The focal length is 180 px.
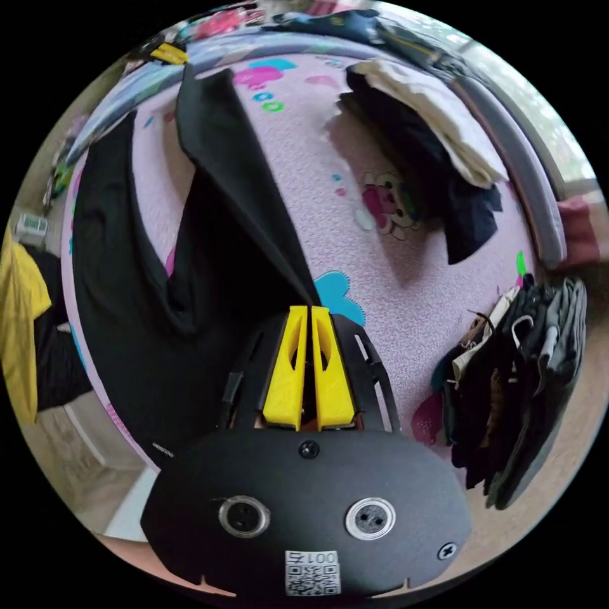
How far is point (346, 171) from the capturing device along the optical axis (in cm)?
21.0

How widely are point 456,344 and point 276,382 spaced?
1.131 feet

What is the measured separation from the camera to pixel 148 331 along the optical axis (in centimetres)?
18.0

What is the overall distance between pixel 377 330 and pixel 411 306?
68 millimetres

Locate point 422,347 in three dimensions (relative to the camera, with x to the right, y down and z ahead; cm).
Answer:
(18.8, 6.1, 24.6)

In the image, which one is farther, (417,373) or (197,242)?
(417,373)

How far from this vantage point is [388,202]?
8.71 inches

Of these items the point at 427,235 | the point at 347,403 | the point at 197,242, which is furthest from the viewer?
the point at 427,235

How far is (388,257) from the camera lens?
0.228 metres

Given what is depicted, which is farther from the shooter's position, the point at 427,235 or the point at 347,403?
the point at 427,235

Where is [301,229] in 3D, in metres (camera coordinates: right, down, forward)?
(-0.006, -0.102, 0.210)

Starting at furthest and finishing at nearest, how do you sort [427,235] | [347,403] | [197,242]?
[427,235], [197,242], [347,403]

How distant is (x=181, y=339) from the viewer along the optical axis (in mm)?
187

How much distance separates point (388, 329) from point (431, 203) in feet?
0.637

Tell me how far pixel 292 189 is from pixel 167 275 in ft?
0.645

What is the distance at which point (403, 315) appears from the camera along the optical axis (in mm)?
237

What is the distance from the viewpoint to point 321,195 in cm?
20.9

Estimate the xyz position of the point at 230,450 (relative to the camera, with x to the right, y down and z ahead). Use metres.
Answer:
(-0.024, 0.044, 0.042)

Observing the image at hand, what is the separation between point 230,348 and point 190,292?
0.083m

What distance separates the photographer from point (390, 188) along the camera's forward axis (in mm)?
219

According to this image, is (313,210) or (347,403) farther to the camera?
(313,210)

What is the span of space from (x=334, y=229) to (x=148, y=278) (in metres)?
0.255

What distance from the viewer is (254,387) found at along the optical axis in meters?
0.067
